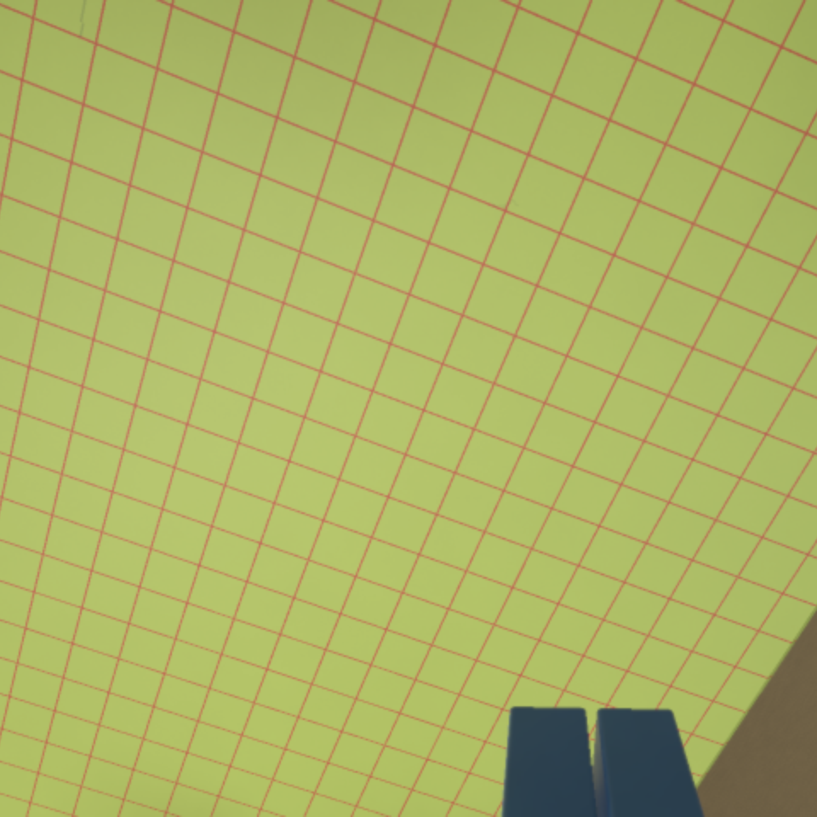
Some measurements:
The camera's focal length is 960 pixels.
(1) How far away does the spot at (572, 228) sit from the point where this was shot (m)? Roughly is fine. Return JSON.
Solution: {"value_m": 0.20}
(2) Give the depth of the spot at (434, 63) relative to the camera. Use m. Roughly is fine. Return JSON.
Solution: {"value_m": 0.19}
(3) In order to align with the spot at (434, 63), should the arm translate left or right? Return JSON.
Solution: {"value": "left"}
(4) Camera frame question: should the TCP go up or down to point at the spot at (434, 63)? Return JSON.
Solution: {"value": "up"}
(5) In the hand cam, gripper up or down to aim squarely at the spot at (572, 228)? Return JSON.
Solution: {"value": "up"}
